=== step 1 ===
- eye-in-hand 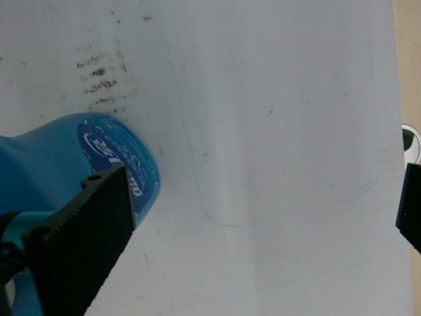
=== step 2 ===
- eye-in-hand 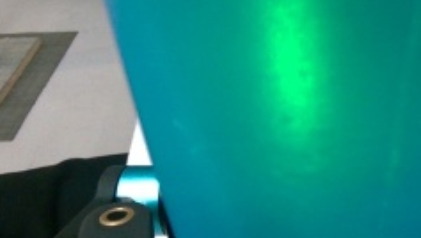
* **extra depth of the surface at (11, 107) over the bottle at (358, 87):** 130.8 cm
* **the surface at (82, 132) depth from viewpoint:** 122.3 cm
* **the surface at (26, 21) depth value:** 177.0 cm
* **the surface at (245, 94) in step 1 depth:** 25.4 cm
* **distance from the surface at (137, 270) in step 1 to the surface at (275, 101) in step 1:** 20.7 cm
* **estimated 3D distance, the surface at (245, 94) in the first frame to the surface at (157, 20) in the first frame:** 9.6 cm
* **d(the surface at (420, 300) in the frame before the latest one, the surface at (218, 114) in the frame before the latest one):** 31.5 cm
